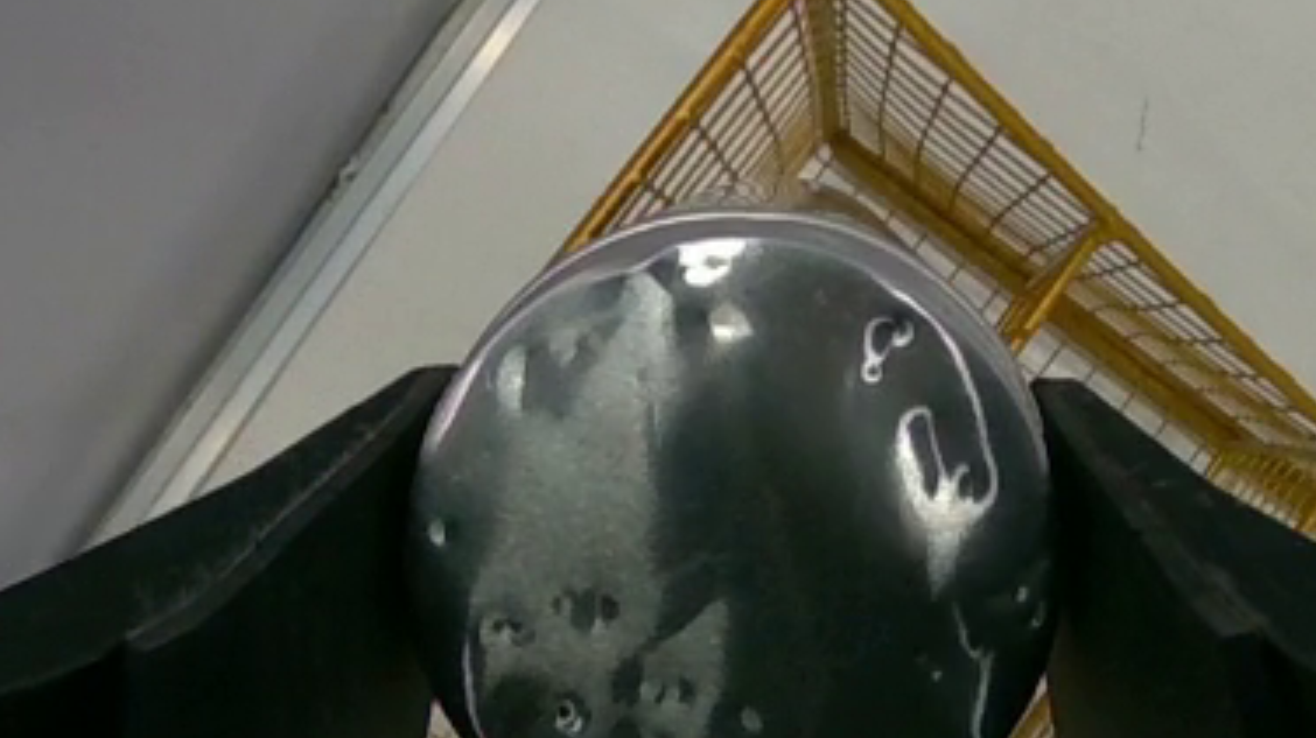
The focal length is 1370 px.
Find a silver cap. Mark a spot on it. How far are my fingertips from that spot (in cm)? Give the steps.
Where the fingertips would meet: at (750, 402), depth ≈ 14.9 cm
Silver cap: at (736, 575), depth ≈ 11.3 cm
Forward = object depth − fingertip depth = 11.3 − 14.9 = -3.6 cm
Right of the fingertips ≈ 0.0 cm
Down from the fingertips ≈ 1.0 cm
Straight-line distance = √(forward² + right² + down²) = √((-3.6)² + 0.0² + 1.0²) = 3.7 cm
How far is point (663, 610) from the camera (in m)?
0.113
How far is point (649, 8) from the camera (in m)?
0.471
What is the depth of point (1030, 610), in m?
0.115
